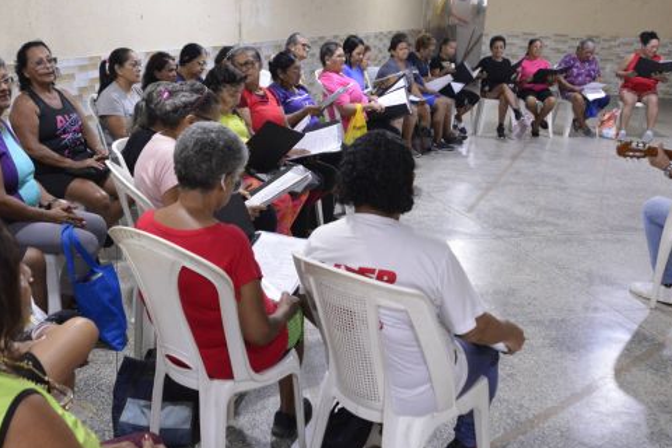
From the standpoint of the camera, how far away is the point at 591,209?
5.28 meters

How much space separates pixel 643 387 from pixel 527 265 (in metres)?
1.35

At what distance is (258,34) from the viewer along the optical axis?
22.1 ft

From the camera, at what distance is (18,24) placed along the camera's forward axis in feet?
12.6

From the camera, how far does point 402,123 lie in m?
6.45

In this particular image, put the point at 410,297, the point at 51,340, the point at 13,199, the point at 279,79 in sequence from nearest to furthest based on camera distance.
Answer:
the point at 410,297 < the point at 51,340 < the point at 13,199 < the point at 279,79

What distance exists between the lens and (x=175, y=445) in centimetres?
209

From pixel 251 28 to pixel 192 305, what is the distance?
17.3 feet

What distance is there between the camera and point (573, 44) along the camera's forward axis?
12.9 m

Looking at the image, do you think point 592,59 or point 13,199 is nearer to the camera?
point 13,199

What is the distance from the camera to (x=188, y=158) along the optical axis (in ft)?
5.85

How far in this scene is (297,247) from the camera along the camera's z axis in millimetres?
2368

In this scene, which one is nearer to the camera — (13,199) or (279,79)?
(13,199)

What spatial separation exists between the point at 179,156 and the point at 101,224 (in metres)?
1.42

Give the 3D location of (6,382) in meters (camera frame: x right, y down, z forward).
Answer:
(-0.48, 0.23, 0.97)

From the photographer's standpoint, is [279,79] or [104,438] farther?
[279,79]

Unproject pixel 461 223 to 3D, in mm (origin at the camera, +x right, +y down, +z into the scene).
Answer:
(849, -1, 4783)

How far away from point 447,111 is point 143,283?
6070 mm

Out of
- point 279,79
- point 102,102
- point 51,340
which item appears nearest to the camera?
point 51,340

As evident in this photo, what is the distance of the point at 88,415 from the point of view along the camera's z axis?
2.27m

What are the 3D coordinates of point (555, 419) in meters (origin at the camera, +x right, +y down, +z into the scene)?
(0.77, 0.69, 2.45)

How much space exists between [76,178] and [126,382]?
65.5 inches

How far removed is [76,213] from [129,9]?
2406 millimetres
